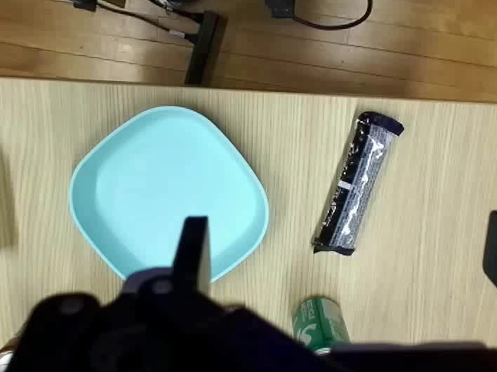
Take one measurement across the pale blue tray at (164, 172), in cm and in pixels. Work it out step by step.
True size ≈ 18.3 cm
Edge pixels: (102, 257), (235, 149)
Size in pixels = √((235 - 102)² + (257 - 149)²) = 171 px
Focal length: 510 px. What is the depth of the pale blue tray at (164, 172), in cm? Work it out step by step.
Depth = focal length · true size / size in pixels = 510 · 18.3 / 171 = 54.6 cm
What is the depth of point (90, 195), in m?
0.552
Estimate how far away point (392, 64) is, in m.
1.224
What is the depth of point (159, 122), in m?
0.534
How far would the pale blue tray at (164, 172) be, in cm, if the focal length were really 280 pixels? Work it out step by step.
Depth = focal length · true size / size in pixels = 280 · 18.3 / 171 = 30.0 cm
